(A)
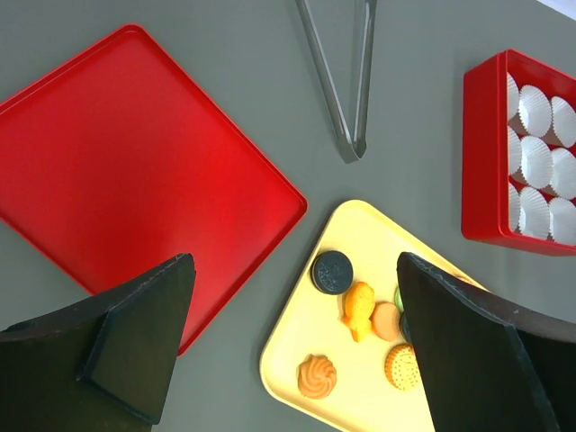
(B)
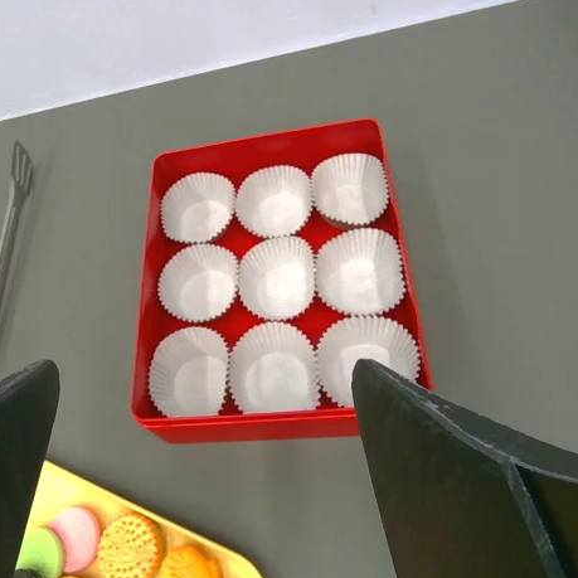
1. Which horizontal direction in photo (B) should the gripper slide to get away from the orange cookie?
Right
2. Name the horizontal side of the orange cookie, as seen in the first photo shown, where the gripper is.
Left
